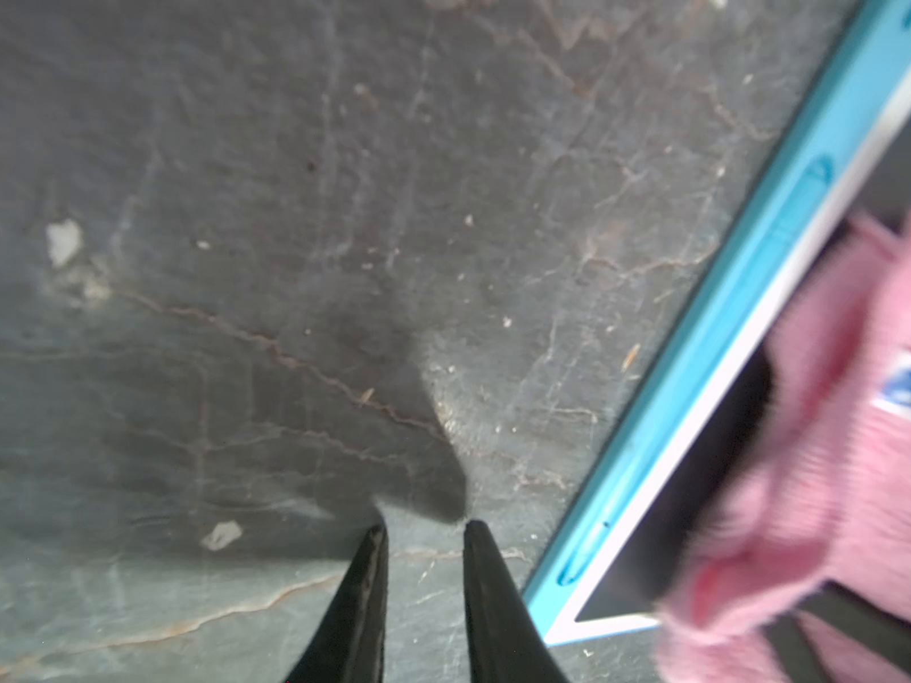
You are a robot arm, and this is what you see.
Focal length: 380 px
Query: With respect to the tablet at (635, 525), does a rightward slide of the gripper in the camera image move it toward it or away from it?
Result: toward it
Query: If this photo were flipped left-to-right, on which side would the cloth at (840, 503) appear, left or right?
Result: left
